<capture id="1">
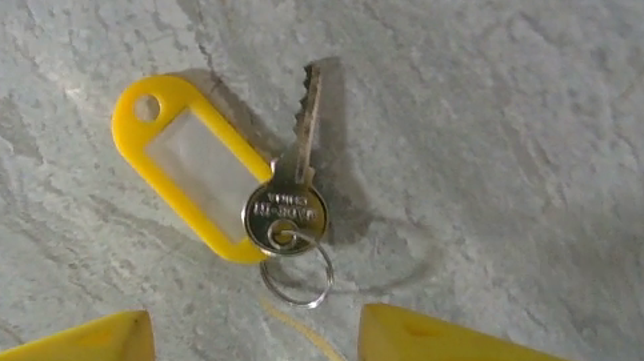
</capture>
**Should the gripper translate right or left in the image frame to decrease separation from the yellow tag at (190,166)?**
Left.

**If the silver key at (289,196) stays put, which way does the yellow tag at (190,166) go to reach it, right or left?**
Right.

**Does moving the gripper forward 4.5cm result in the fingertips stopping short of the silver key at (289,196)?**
No.

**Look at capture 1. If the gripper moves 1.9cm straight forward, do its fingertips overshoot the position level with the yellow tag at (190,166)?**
No.

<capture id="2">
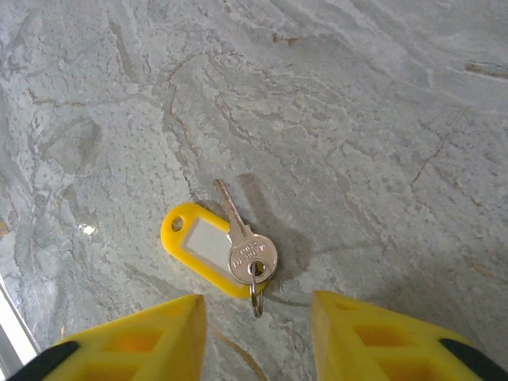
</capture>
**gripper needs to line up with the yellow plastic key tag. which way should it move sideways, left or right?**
Left.

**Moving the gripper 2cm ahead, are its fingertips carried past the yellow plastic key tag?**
No.

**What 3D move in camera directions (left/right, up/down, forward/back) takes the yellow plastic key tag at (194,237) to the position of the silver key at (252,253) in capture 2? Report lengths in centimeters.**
Right 2.2cm, then down 0.5cm, then back 0.8cm.

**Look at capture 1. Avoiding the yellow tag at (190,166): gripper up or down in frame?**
Down.

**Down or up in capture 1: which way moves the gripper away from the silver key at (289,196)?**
Down.

